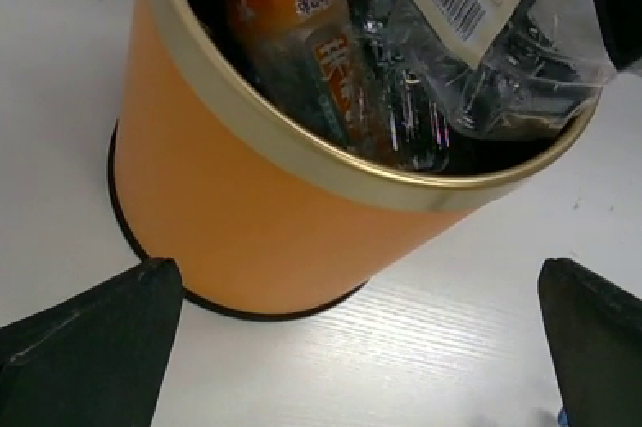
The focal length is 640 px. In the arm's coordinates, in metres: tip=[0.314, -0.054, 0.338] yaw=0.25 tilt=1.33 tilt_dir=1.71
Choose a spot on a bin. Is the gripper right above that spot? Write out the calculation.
Bin: pixel (274, 223)
Where the gripper would land: (180, 411)
Gap right in the picture ≈ 0.012 m
Gap up in the picture ≈ 0.067 m
Picture right, in the arm's axes = (cos(yaw), sin(yaw)) = (cos(0.25), sin(0.25)) = (0.969, 0.247)
Picture up, in the arm's axes = (-sin(yaw), cos(yaw)) = (-0.247, 0.969)
Move = gap right × picture right + gap up × picture up = 0.012 × (0.969, 0.247) + 0.067 × (-0.247, 0.969) = (-0.005, 0.068) m
New position = tip + move = (0.314, -0.054) + (-0.005, 0.068) = (0.309, 0.014) m
Length of the move = √((-0.005)² + 0.068²) = 0.068 m
Lined up (within 0.02 m)? 0.068 ≥ 0.02, so no
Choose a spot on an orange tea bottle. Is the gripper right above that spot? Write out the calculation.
Orange tea bottle: pixel (285, 2)
Where the gripper would land: (180, 411)
Gap right in the picture ≈ 0.005 m
Gap up in the picture ≈ 0.177 m
Picture right, in the arm's axes = (cos(yaw), sin(yaw)) = (cos(0.25), sin(0.25)) = (0.969, 0.247)
Picture up, in the arm's axes = (-sin(yaw), cos(yaw)) = (-0.247, 0.969)
Move = gap right × picture right + gap up × picture up = 0.005 × (0.969, 0.247) + 0.177 × (-0.247, 0.969) = (-0.039, 0.173) m
New position = tip + move = (0.314, -0.054) + (-0.039, 0.173) = (0.275, 0.119) m
Length of the move = √((-0.039)² + 0.173²) = 0.177 m
Lined up (within 0.02 m)? 0.177 ≥ 0.02, so no
